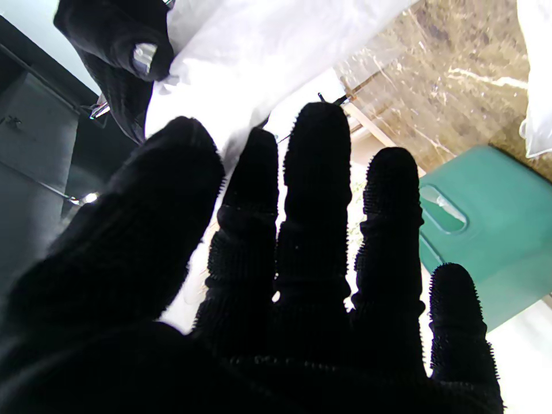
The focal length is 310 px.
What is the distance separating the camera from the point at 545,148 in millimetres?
266

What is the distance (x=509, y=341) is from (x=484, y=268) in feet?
1.22

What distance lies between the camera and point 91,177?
3060 millimetres

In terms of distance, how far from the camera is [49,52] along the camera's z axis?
3.35 m

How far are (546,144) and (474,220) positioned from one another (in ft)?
0.32

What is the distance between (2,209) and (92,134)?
1149mm

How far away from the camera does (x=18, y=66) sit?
3.08m

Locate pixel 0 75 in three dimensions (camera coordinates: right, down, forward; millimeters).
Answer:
(-2519, -1204, 2961)

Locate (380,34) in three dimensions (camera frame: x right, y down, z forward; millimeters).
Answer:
(159, -261, 473)

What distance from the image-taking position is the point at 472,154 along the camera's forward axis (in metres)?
0.38

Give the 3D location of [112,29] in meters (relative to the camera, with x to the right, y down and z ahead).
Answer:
(-0.075, -0.081, 0.148)

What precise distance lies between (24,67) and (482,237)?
4081 mm

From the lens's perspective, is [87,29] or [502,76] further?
[502,76]

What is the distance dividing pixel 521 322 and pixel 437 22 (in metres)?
0.56

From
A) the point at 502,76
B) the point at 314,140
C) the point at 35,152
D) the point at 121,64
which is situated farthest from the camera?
the point at 35,152

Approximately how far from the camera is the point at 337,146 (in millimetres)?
100

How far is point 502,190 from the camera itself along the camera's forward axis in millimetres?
333

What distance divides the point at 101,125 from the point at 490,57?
372.5 centimetres

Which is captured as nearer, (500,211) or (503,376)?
(500,211)

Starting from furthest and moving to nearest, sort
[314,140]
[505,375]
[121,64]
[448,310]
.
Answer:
[505,375]
[121,64]
[448,310]
[314,140]

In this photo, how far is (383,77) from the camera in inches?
22.51

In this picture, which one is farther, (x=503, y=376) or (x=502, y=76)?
(x=503, y=376)

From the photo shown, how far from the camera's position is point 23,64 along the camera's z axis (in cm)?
310.0
